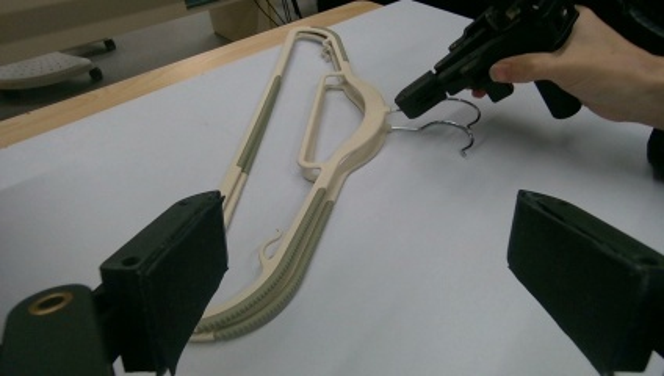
Question: How much more distant than the spot at (154, 72) is the spot at (105, 36), in centimetres? No need to be exact. Tell me briefly.
Answer: The range offset of the spot at (105, 36) beyond the spot at (154, 72) is 75 centimetres.

